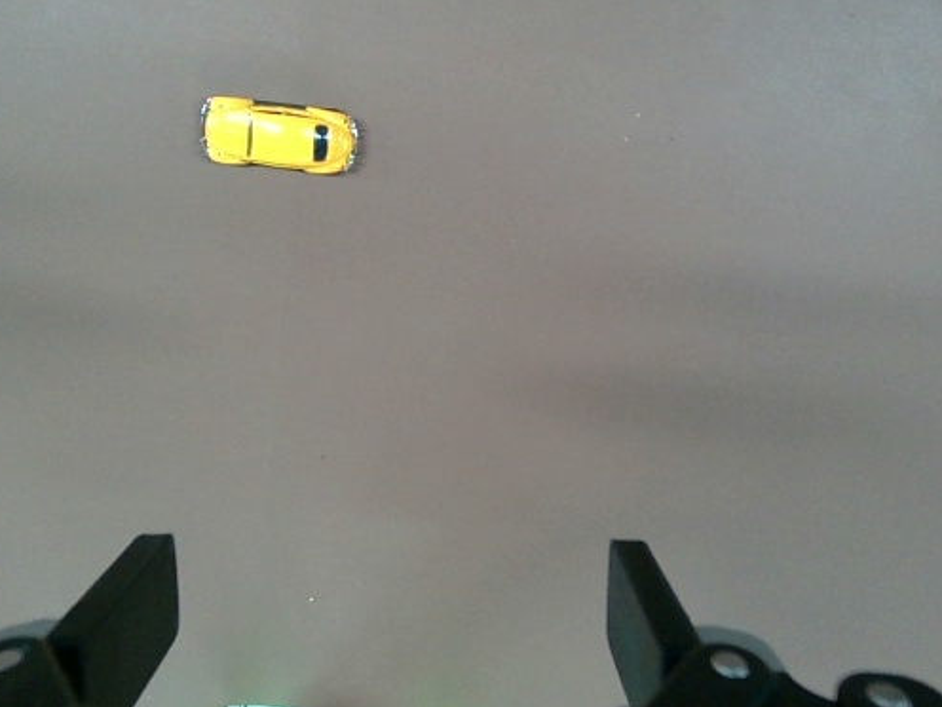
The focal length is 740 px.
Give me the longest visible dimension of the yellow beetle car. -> ~4.4 inches
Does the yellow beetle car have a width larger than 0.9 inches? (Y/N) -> Y
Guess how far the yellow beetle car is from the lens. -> ~20.1 inches
